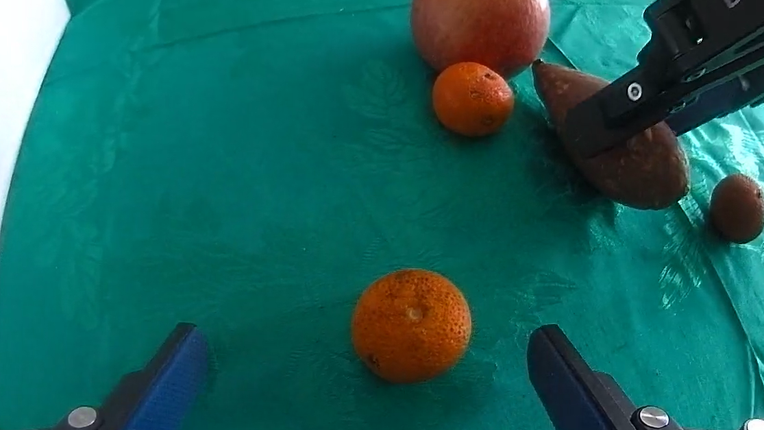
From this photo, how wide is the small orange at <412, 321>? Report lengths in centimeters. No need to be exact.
I'd say 3cm.
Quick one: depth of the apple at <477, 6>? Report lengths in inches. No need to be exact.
Roughly 6in.
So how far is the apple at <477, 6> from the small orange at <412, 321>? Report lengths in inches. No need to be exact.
I get 5in.
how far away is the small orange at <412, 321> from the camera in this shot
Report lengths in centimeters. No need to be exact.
Looks like 10cm.
